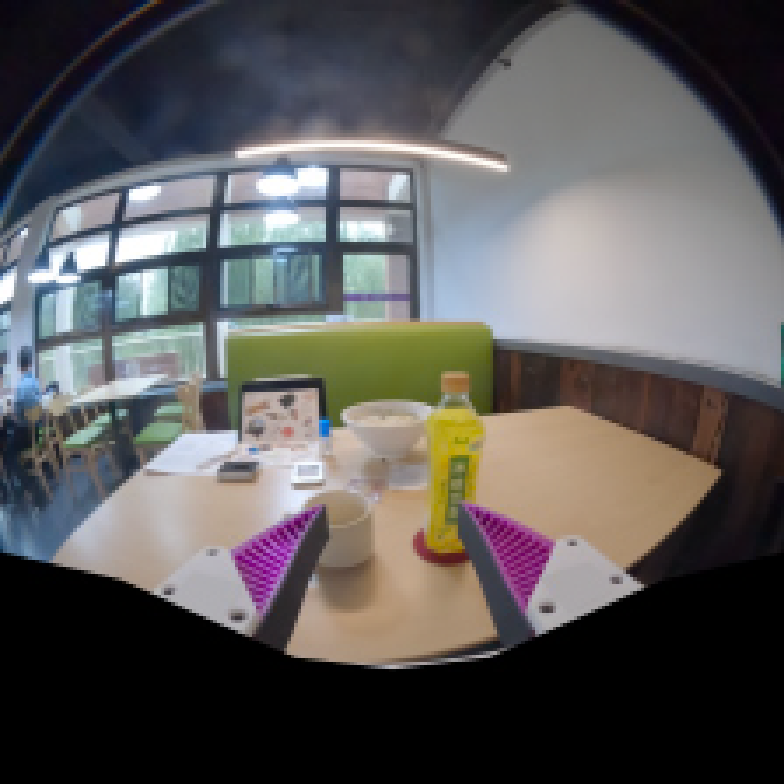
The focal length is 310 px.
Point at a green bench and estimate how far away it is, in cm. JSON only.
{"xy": [351, 355], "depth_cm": 144.4}
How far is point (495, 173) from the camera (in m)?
1.522
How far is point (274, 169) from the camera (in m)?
1.550
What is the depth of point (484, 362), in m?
1.602
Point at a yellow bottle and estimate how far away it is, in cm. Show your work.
Position in the image: (449, 467)
Edges: (430, 465), (479, 470)
Size in pixels = sqrt((479 - 430)**2 + (470 - 465)**2) = 49 px
Actual size ~ 5.1 cm
Depth = focal length * actual size / size in pixels = 310 * 5.1 / 49 = 32.3 cm
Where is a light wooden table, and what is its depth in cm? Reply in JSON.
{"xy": [579, 474], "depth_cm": 53.0}
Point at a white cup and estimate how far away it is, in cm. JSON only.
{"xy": [344, 530], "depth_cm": 30.4}
